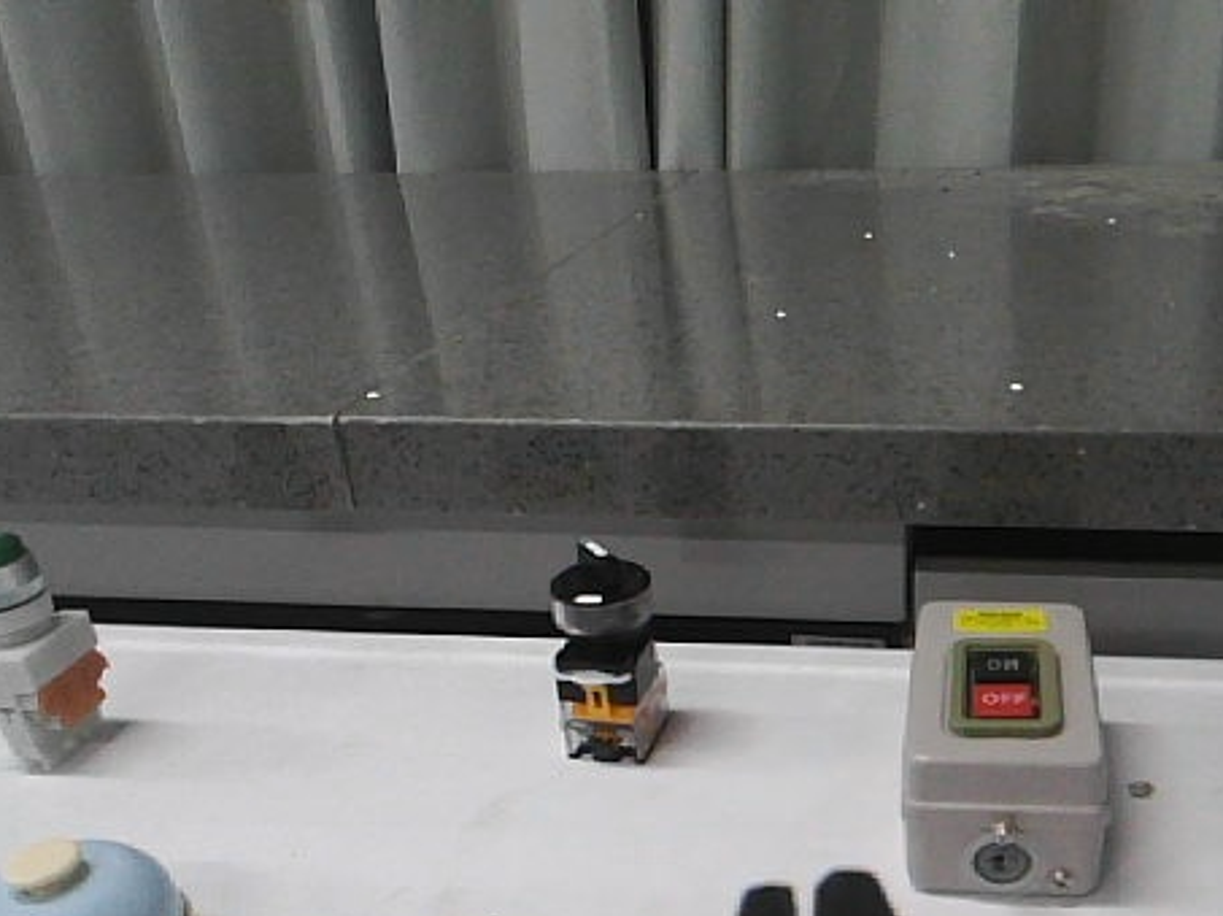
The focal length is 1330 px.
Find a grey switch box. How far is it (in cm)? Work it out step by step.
Pixel: (1008, 811)
Endpoints: (905, 749), (1102, 749)
Size in the image = 1102 − 905 = 197 px
Real size ≈ 5.5 cm
Depth = focal length × real size / size in the image = 1330 × 5.5 / 197 = 37.1 cm
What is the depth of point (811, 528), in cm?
52.5
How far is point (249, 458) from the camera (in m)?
0.530
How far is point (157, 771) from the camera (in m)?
0.478
